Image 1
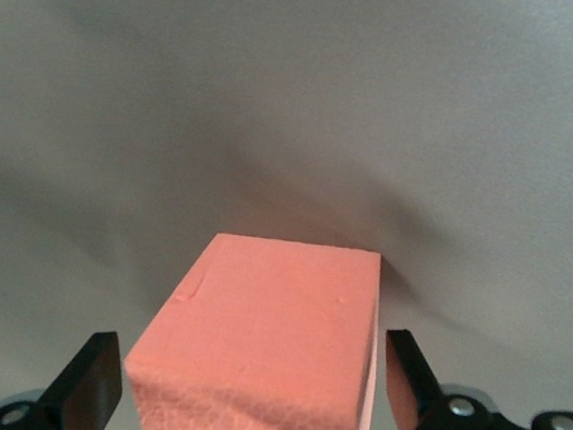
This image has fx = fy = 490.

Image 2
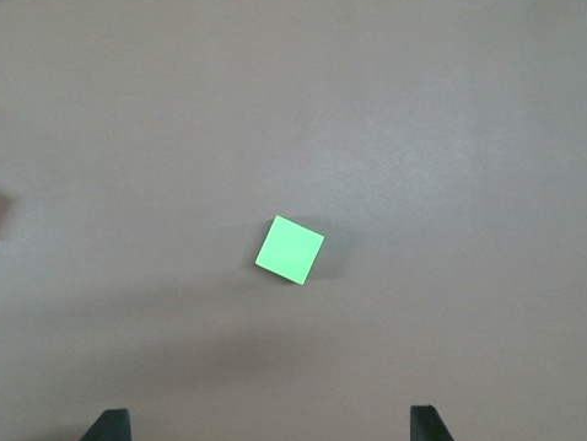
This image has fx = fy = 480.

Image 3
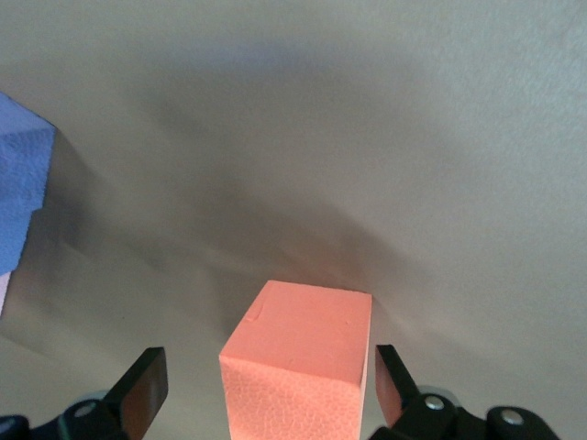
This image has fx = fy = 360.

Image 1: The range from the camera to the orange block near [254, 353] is 12.2 centimeters.
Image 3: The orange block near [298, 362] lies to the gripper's right.
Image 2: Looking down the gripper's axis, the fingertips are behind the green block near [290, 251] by 37.9 centimeters.
